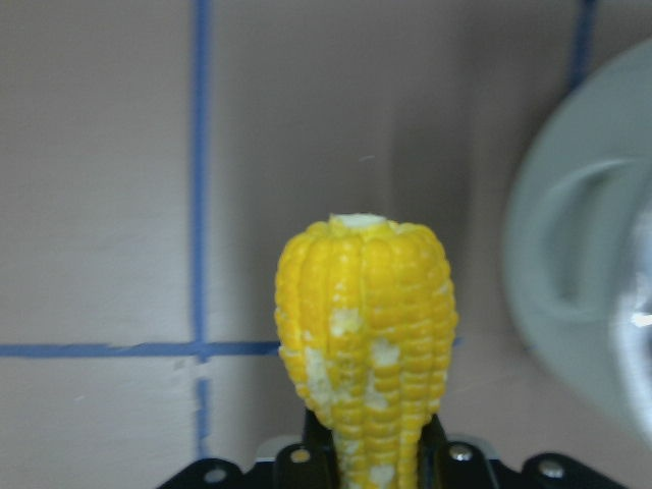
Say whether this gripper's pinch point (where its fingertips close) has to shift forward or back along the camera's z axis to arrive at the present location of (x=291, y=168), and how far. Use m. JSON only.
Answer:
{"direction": "forward", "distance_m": 0.139}

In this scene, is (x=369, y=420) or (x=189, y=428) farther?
(x=189, y=428)

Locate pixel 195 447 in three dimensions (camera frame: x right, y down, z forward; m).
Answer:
(-0.094, 0.142, 0.334)

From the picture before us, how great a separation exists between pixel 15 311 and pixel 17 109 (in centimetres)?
13.0

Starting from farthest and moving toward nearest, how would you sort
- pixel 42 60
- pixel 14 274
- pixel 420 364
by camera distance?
pixel 14 274 → pixel 42 60 → pixel 420 364

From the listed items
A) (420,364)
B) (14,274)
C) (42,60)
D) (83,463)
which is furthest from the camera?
(83,463)

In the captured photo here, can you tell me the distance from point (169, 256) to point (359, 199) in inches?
5.06

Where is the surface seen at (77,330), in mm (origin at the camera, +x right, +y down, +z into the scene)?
(-167, 56, 315)

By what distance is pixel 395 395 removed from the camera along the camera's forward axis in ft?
0.387

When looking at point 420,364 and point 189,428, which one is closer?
point 420,364

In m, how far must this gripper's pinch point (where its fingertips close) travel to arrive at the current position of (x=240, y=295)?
0.171

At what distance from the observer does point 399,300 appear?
0.114 metres

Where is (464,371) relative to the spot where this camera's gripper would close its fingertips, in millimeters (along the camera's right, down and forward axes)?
(82, 30, 171)

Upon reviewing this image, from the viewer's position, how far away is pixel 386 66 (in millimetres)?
290

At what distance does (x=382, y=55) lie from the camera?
0.945ft

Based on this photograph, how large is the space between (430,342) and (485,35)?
239mm

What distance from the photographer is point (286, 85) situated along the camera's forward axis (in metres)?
0.290

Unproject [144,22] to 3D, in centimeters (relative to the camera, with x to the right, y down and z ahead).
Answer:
(-11.0, -13.3, 28.0)

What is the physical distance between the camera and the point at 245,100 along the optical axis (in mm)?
291

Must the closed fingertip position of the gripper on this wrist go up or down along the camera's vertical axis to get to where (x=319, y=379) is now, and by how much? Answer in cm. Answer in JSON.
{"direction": "up", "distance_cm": 2.4}

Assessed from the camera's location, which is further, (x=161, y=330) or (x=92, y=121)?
(x=161, y=330)

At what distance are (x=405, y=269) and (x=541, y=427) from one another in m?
0.293

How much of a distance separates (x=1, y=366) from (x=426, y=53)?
1.132 ft

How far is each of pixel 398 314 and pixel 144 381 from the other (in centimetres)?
26.5

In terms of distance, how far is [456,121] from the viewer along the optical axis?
29.7 centimetres

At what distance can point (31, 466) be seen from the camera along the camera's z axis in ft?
1.090

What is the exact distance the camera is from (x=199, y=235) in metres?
0.305
